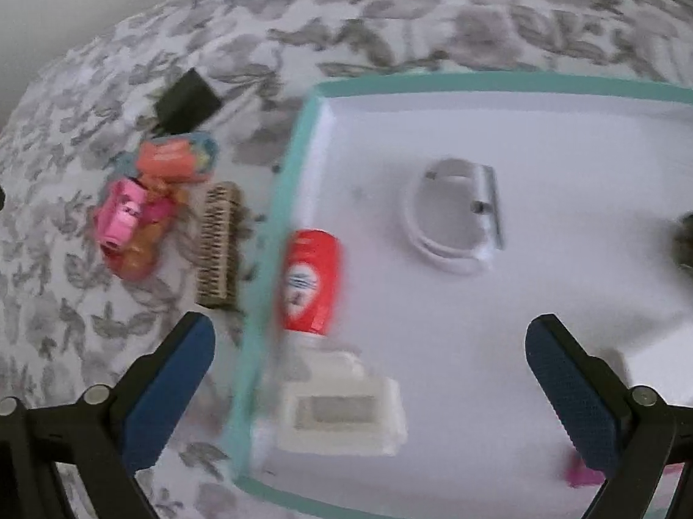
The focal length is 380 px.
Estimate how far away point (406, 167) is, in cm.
21.9
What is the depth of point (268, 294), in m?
0.183
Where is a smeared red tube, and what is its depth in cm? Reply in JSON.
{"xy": [312, 282], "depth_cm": 17.9}
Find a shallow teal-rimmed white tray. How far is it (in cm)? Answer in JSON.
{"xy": [543, 83], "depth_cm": 19.5}
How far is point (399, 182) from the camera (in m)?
0.216
